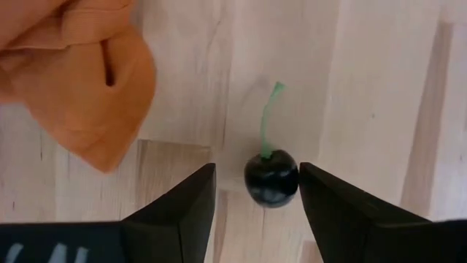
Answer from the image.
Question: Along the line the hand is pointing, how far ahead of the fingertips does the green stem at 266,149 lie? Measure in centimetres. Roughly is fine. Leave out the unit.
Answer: 1

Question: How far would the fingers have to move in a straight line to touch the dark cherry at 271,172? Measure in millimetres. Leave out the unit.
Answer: 9

